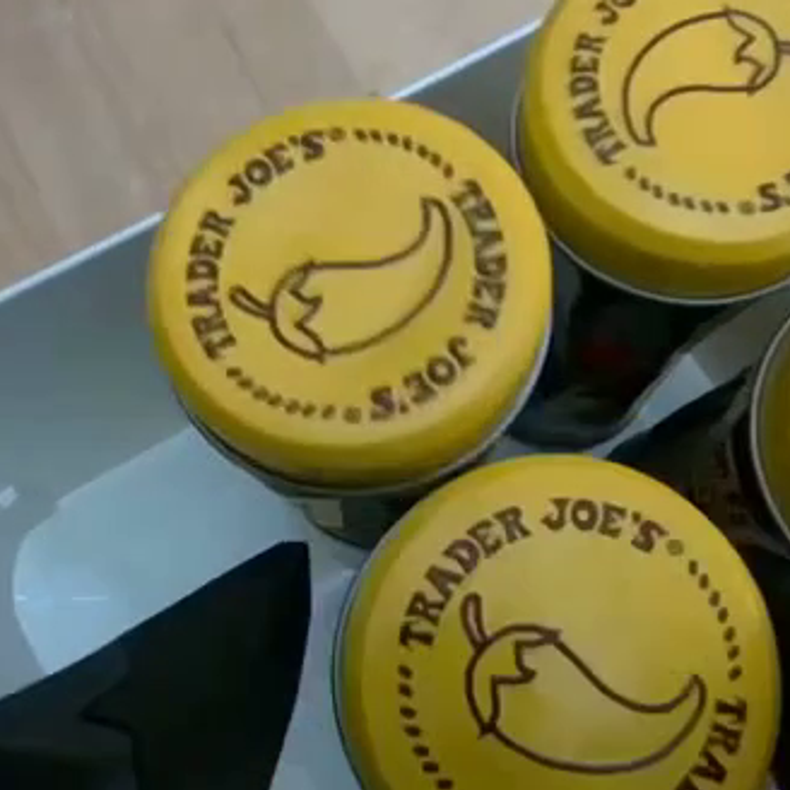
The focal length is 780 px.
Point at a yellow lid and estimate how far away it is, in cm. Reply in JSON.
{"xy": [350, 263], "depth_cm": 9.1}
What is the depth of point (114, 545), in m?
0.188
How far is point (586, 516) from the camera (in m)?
0.085
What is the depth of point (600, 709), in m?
0.079
